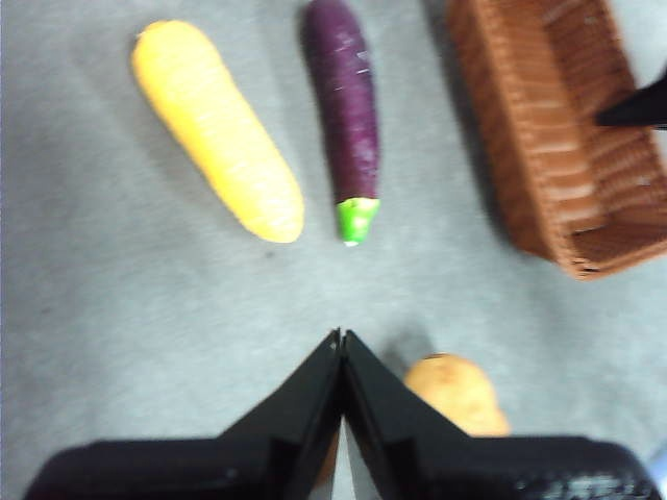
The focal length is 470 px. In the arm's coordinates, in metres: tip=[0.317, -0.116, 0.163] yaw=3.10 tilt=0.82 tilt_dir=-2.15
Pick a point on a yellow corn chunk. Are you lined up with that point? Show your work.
Yellow corn chunk: at (186, 82)
Spot straight below the gripper: (209, 377)
Offset right in the image ≈ -0.036 m
Offset up in the image ≈ 0.147 m
Image right, in the arm's axes = (cos(yaw), sin(yaw)) = (cos(3.10), sin(3.10)) = (-0.999, 0.042)
Image up, in the arm's axes = (-sin(yaw), cos(yaw)) = (-0.042, -0.999)
Move = offset right · image right + offset up · image up = -0.036 · (-0.999, 0.042) + 0.147 · (-0.042, -0.999) = (0.030, -0.148) m
Goal = tip + move = (0.317, -0.116) + (0.030, -0.148) = (0.347, -0.264) m
Distance to move = √(0.030² + (-0.148)²) = 0.151 m
Lined up (within 0.02 m)? 0.151 ≥ 0.02, so no
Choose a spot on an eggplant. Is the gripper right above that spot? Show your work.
Eggplant: at (337, 52)
Spot straight below the gripper: (209, 377)
Offset right in the image ≈ 0.054 m
Offset up in the image ≈ 0.203 m
Image right, in the arm's axes = (cos(yaw), sin(yaw)) = (cos(3.10), sin(3.10)) = (-0.999, 0.042)
Image up, in the arm's axes = (-sin(yaw), cos(yaw)) = (-0.042, -0.999)
Move = offset right · image right + offset up · image up = 0.054 · (-0.999, 0.042) + 0.203 · (-0.042, -0.999) = (-0.062, -0.201) m
Goal = tip + move = (0.317, -0.116) + (-0.062, -0.201) = (0.255, -0.317) m
Distance to move = √((-0.062)² + (-0.201)²) = 0.210 m
Lined up (within 0.02 m)? 0.210 ≥ 0.02, so no
